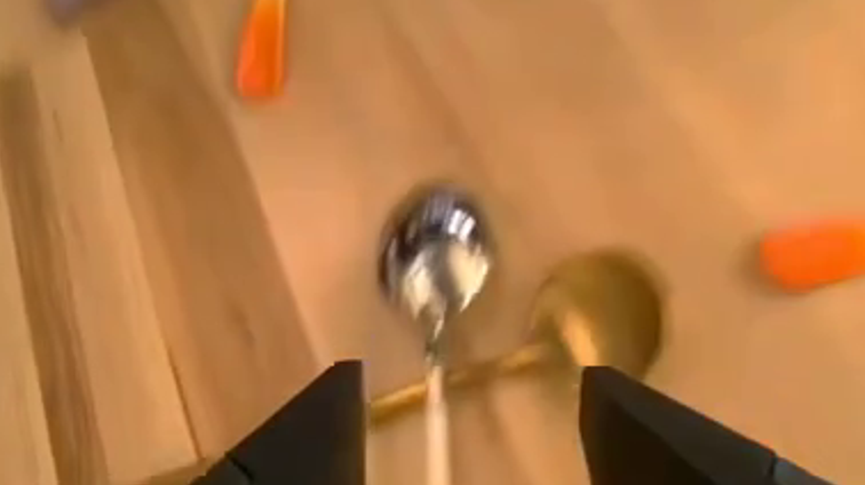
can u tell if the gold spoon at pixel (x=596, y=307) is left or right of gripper Right
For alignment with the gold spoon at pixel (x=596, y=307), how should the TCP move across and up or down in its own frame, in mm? Right: 36 millimeters; down: 24 millimeters
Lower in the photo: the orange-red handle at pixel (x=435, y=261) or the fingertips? The fingertips
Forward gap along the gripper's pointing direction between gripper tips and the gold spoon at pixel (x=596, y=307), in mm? ~85 millimeters
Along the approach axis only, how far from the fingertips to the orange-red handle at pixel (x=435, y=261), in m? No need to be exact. ~0.11 meters
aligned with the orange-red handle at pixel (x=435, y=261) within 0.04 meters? Yes
